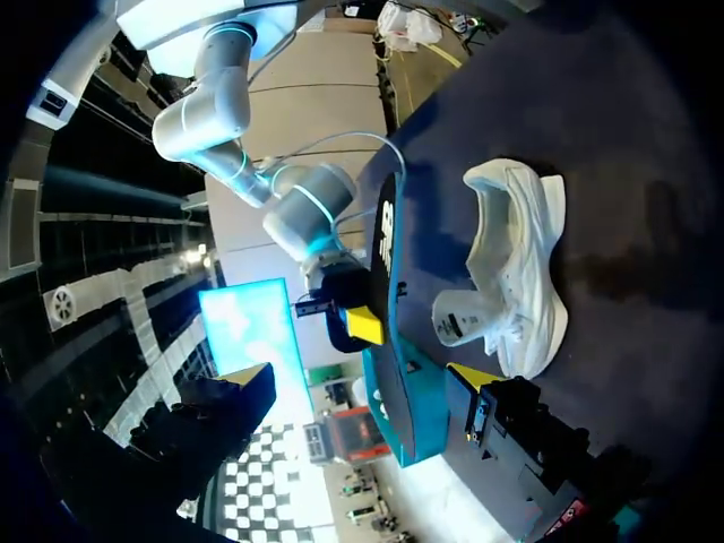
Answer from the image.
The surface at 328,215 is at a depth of 0.4m.
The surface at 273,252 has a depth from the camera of 2.2m.
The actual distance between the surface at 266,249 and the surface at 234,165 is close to 1.8m.
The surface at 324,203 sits 0.4m from the camera.
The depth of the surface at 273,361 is 1.5m.
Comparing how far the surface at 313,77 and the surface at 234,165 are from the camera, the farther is the surface at 313,77.
